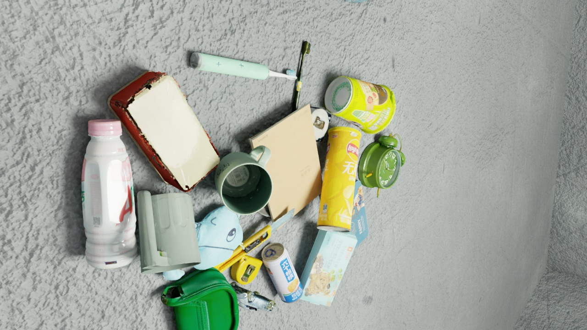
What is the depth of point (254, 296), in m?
0.802
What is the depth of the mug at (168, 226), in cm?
59.6
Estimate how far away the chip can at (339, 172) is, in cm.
87.6
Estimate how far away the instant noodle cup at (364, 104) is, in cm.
88.6
